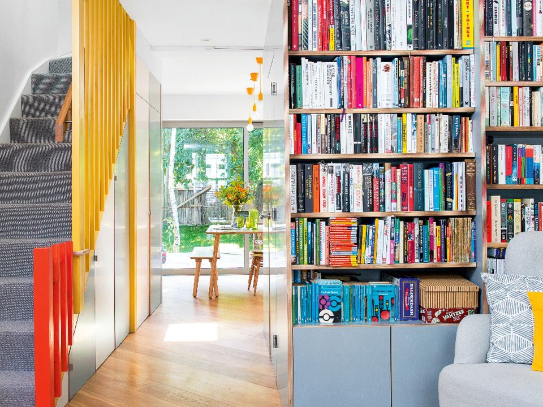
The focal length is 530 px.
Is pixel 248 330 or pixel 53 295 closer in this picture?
pixel 53 295

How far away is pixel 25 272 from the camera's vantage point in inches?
119

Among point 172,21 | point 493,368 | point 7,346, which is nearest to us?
point 493,368

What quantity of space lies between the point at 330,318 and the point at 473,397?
0.81m

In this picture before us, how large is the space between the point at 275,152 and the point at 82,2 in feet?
4.28

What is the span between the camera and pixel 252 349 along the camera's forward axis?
13.3ft

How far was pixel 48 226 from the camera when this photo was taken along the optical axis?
3272 mm

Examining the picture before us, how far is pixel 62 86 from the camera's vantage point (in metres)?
4.25

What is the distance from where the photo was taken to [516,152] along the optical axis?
8.98 ft

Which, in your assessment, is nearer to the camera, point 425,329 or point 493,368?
point 493,368

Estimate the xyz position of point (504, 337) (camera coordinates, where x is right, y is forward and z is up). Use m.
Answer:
(0.97, 2.23, -0.56)

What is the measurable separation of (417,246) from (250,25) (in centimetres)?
282

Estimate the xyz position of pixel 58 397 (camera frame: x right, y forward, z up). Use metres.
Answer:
(-1.04, 2.57, -0.95)

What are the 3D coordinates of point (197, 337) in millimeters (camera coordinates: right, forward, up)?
(-622, 4407, -1118)

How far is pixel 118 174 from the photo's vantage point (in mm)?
3957

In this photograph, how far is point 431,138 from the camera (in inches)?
107

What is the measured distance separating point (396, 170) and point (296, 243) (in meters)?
0.63

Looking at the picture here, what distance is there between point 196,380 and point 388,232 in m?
1.58

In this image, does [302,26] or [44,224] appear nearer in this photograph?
[302,26]

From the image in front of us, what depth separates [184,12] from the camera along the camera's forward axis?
4303mm

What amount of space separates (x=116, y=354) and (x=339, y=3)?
9.35ft

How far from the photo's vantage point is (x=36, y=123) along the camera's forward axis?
3.83 metres

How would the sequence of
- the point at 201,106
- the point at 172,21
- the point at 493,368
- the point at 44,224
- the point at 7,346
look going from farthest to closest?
the point at 201,106 > the point at 172,21 > the point at 44,224 > the point at 7,346 > the point at 493,368
